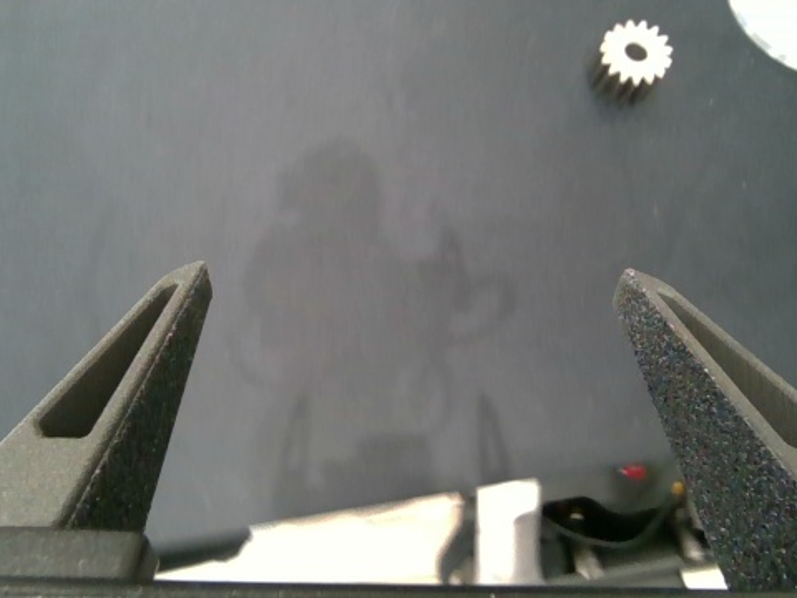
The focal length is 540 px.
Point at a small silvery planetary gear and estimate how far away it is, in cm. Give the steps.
Position in the image: (636, 50)
Opposite edges: (602, 46), (664, 74)
Size in pixels = √((664 - 602)² + (74 - 46)²) = 68 px
Actual size ≈ 4.1 cm
Depth = focal length · actual size / size in pixels = 540 · 4.1 / 68 = 32.6 cm
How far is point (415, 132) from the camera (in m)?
0.35
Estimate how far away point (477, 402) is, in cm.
31.2
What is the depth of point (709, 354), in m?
0.10
